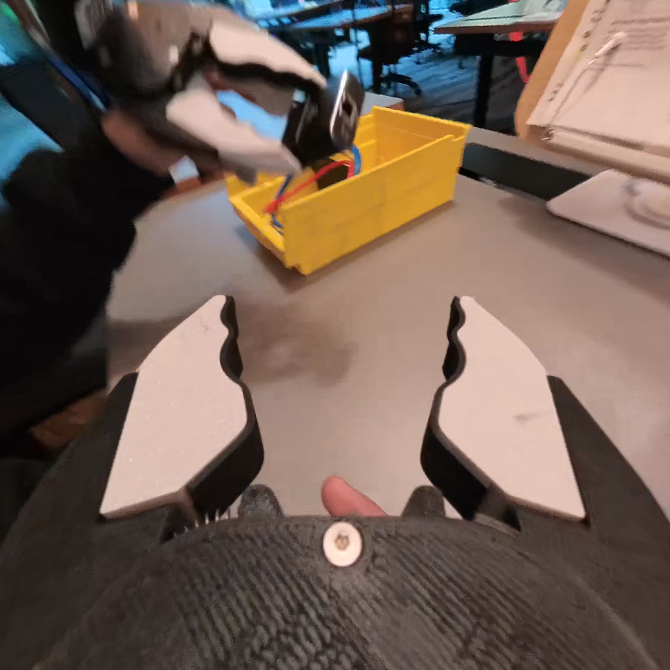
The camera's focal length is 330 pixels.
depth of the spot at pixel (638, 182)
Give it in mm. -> 415 mm
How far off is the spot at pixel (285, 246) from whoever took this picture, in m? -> 0.374 m
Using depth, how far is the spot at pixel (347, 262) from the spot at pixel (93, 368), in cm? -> 33.6 cm
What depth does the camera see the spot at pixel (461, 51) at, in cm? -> 177.7 cm
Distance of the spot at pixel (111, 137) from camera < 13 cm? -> no
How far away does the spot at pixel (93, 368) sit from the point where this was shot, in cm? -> 40.5 cm
